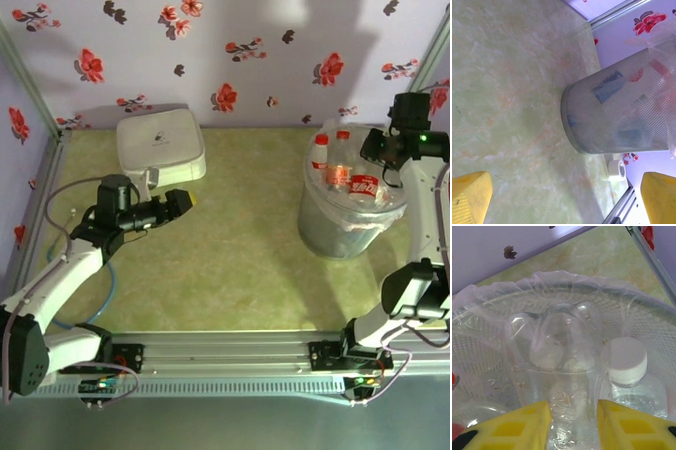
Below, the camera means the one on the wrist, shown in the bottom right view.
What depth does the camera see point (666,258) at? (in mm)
It's roughly 413 mm from the lens.
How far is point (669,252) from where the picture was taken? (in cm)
Point (669,252) sits about 39.4 cm away.
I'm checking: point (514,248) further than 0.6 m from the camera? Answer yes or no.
No.
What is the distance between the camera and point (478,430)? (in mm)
Point (478,430) sits about 65 mm away.
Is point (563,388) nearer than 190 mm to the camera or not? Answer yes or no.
Yes.
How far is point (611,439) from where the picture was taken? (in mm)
Somewhere near 61 mm.
